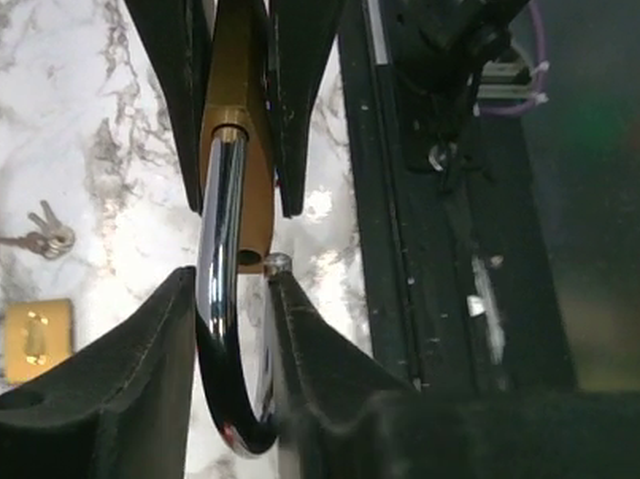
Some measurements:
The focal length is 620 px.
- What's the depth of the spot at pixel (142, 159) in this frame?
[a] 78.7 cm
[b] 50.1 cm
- [b]
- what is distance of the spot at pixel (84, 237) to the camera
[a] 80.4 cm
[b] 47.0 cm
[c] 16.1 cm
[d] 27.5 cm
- [b]
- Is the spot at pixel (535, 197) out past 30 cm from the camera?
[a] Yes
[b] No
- [a]
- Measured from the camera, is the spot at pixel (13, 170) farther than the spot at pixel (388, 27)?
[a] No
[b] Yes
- [a]
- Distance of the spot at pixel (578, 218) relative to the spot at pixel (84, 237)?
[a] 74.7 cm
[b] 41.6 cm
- [b]
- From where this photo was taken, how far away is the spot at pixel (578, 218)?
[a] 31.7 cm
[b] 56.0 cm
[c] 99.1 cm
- [b]
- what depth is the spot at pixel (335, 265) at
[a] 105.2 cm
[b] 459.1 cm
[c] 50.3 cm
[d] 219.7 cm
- [c]
